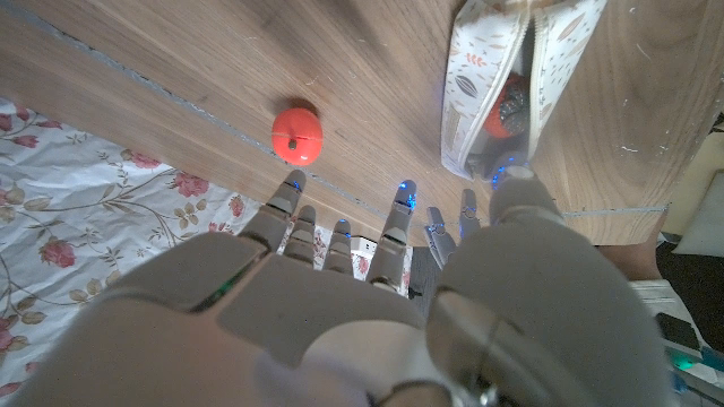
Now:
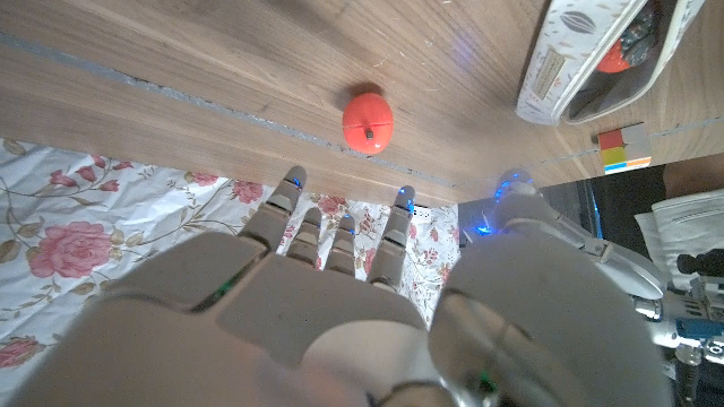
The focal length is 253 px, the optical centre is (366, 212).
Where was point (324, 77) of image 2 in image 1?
[259, 82]
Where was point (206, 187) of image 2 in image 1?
[144, 169]
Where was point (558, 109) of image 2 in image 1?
[460, 161]
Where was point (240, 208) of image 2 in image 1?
[177, 199]
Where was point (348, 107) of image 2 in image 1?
[280, 116]
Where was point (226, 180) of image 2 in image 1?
[170, 168]
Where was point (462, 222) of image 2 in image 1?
[414, 266]
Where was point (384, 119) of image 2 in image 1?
[311, 134]
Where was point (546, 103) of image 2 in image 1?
[454, 155]
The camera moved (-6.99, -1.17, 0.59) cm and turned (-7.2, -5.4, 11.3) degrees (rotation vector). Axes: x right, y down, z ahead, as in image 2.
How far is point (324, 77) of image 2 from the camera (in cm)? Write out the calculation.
In image 1: (259, 82)
Lens distortion: small, but non-square pixels can throw off triangulation
Estimated depth ≈ 25.1 cm
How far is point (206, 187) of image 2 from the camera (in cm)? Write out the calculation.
In image 1: (144, 169)
Lens distortion: small
Without the rotation = (144, 169) rotated by (7.2, 5.4, -11.3) degrees = (173, 180)
Parallax in x = 173 - 206 = -33 px
Pixels from centre = 173 - 366 = -193 px
Depth = (focal length * move right - pixels from centre * move ahead) / parallax = (253 * (-6.99) - (-193) * 0.59) / (-33) = (-1768.47 - (-113.87)) / (-33) = -1654.6 / (-33) = 50.1 cm
